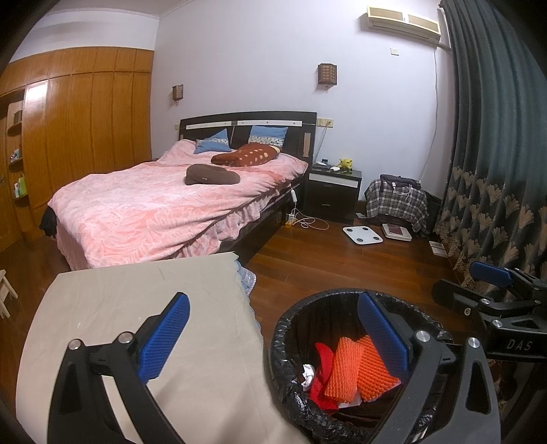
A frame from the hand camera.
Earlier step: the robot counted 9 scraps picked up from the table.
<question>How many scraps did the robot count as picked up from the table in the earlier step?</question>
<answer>9 scraps</answer>
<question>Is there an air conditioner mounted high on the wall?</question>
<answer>Yes, an air conditioner is mounted high on the wall.</answer>
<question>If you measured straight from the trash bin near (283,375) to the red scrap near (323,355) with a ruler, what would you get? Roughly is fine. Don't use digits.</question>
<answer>One hundred fifty-one millimetres</answer>
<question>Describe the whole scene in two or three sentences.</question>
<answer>A bedroom with a dark wood floor holds a large bed with pink bedding, a dark nightstand, wooden wardrobe doors and long grey curtains. In the foreground, black grippers with blue pads are near a pale tabletop and a round black bin with red and orange items inside.</answer>
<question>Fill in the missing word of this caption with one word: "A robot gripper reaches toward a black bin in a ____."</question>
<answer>Bedroom</answer>
